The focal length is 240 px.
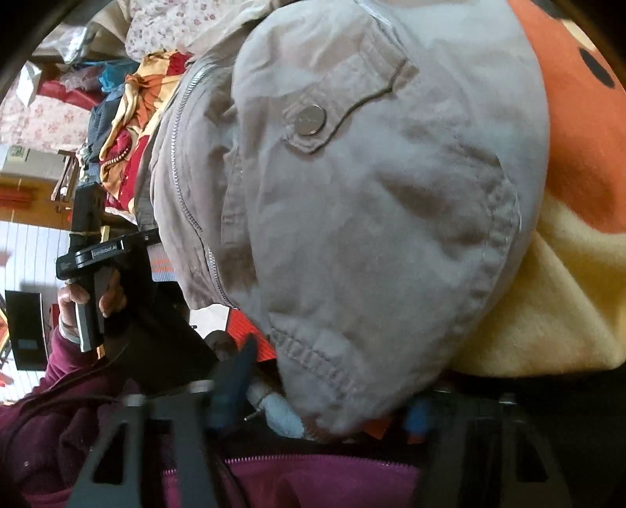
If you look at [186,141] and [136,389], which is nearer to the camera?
[186,141]

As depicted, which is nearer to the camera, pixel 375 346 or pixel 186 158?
pixel 375 346

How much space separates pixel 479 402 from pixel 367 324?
0.050 m

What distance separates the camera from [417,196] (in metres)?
0.062

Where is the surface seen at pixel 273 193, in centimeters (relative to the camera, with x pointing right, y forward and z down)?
(-1.7, 9.5, -3.4)

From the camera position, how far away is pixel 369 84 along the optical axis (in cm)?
6.4

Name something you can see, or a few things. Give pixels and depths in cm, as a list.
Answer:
- zipper (174,156): 12.8 cm

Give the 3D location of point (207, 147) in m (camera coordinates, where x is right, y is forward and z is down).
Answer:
(-0.062, 0.114, -0.073)

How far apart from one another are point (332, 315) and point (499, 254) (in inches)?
2.37

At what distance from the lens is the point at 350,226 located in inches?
3.01

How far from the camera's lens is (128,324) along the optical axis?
0.263 meters

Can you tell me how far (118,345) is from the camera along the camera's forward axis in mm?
238

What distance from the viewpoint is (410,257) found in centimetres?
6.7

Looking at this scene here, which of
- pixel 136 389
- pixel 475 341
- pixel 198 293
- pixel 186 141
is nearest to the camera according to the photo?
pixel 475 341

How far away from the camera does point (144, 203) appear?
249mm

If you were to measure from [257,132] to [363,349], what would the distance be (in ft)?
0.342

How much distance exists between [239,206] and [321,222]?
0.181ft

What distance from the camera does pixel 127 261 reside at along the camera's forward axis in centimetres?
27.8
